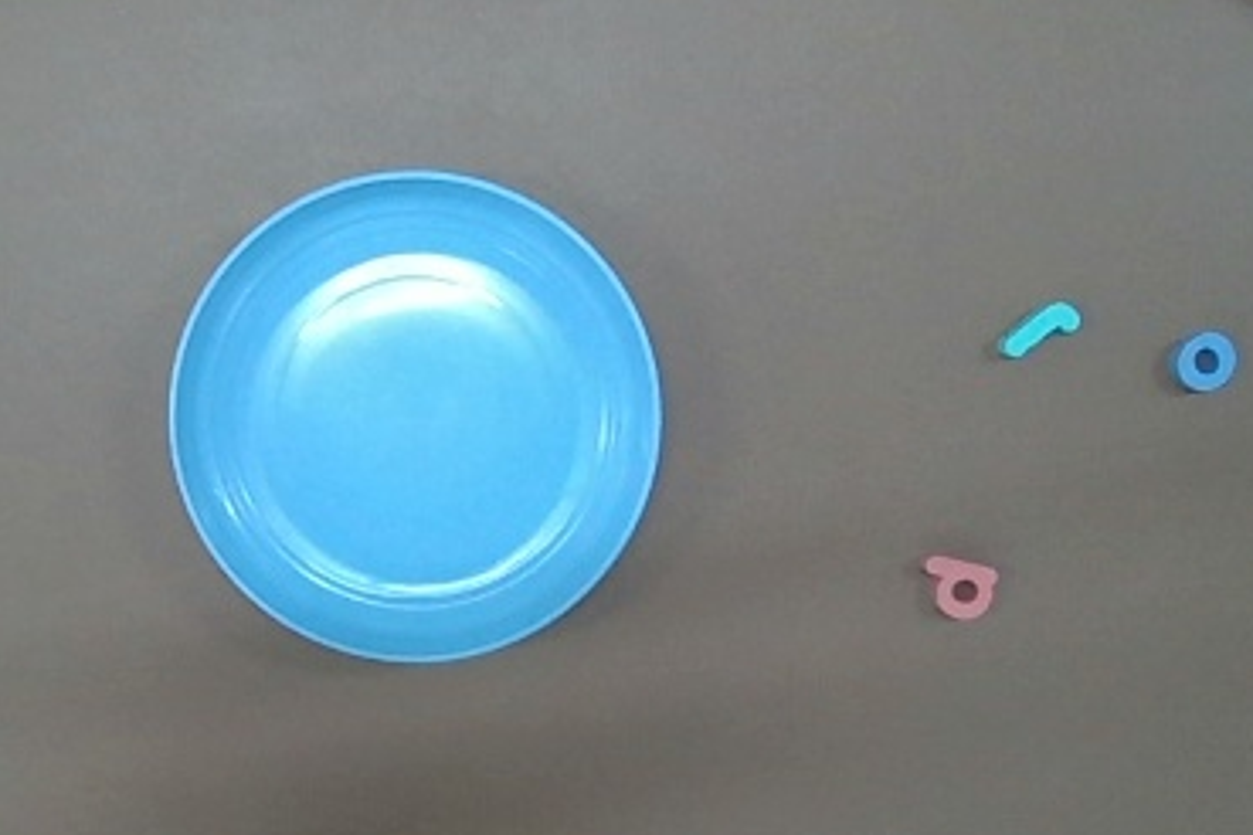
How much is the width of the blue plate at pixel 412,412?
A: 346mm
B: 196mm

B

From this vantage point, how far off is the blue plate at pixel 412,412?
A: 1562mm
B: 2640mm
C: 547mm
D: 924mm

C

